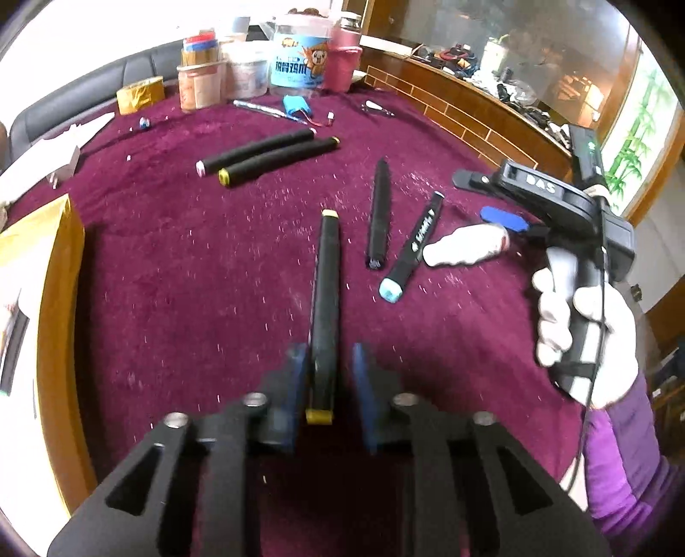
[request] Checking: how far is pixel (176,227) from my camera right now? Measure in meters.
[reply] Approximately 0.181 m.
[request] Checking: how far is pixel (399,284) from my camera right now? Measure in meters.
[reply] Approximately 0.172 m.
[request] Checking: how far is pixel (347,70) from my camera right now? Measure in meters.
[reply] Approximately 0.389 m.
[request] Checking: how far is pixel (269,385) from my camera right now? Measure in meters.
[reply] Approximately 0.086 m.
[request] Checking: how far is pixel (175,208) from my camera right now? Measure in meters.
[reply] Approximately 0.193 m.
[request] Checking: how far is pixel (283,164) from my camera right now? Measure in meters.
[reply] Approximately 0.245 m.
